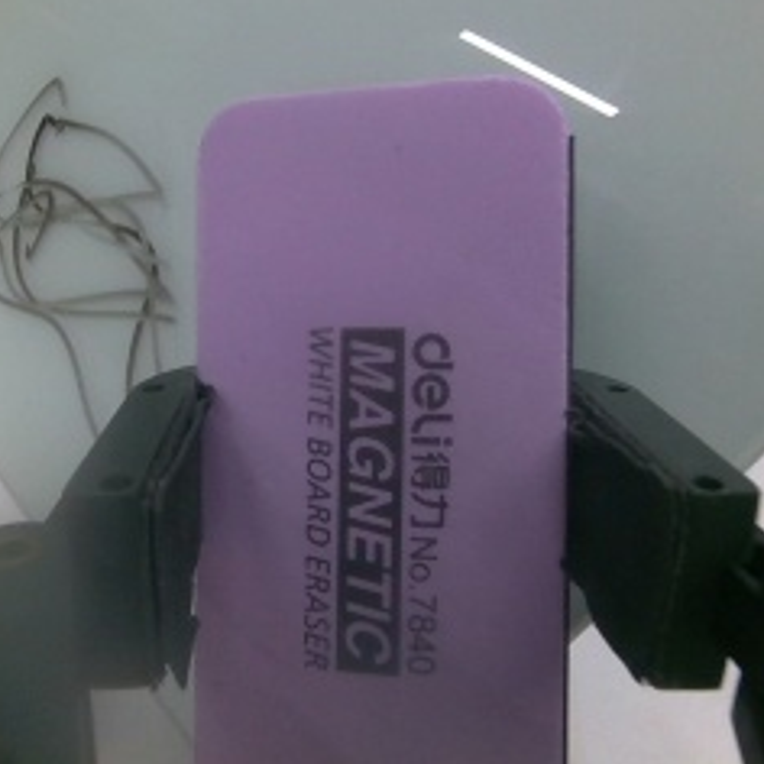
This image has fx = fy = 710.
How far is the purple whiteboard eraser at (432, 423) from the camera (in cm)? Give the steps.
Real span ≈ 4.2 cm
Endpoints: (207, 422), (563, 425)
Span in the image = √((563 - 207)² + (425 - 422)²) = 356 px
Distance from the camera = focal length · real span / span in the image = 710 · 4.2 / 356 = 8.4 cm
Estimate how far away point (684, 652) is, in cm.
6.9
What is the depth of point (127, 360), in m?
0.163
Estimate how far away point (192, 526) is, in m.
0.082
